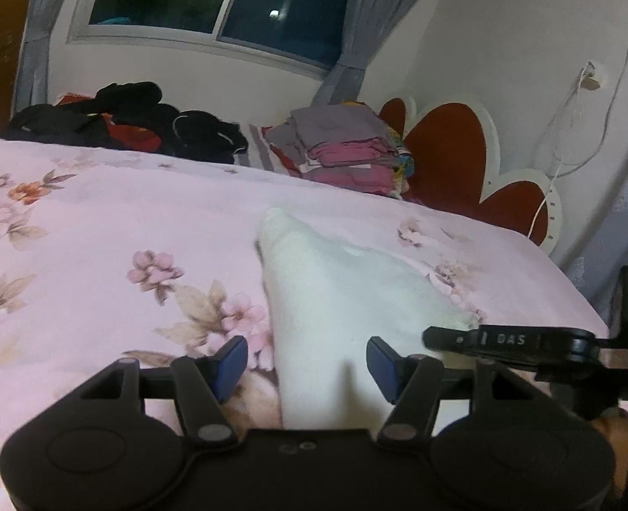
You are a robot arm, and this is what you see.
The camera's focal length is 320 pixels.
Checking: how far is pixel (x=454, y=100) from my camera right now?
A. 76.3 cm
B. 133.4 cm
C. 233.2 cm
B.
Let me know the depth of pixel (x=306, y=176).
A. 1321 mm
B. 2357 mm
A.
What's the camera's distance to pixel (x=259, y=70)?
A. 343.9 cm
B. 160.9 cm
B.
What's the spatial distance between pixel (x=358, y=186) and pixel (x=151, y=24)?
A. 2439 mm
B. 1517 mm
B.
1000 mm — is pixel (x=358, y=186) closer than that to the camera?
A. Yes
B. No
B.
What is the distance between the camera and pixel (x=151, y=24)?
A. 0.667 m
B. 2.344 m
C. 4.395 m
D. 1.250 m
D.
